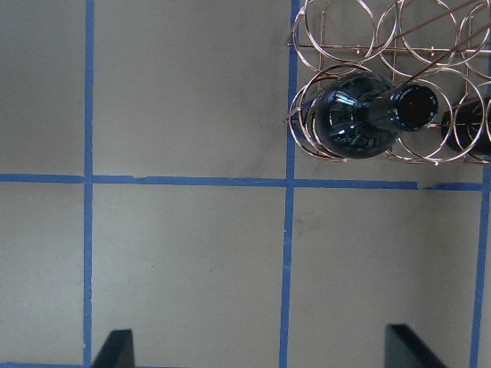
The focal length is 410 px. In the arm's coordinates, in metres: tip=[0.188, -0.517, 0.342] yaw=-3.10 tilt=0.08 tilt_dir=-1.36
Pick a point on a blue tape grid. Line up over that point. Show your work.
Blue tape grid: pixel (204, 180)
Going straight down, the gripper lands at: (240, 228)
Error right in the image ~ -0.044 m
Error up in the image ~ 0.061 m
Image right, in the arm's axes = (cos(yaw), sin(yaw)) = (cos(-3.10), sin(-3.10)) = (-0.999, -0.042)
Image up, in the arm's axes = (-sin(yaw), cos(yaw)) = (0.042, -0.999)
Move = error right * image right + error up * image up = -0.044 * (-0.999, -0.042) + 0.061 * (0.042, -0.999) = (0.047, -0.059) m
New position = tip + move = (0.188, -0.517) + (0.047, -0.059) = (0.235, -0.576) m
Length of the move = sqrt(0.047**2 + (-0.059)**2) = 0.075 m
Lined up already (within 0.02 m)? 0.075 >= 0.02, so no
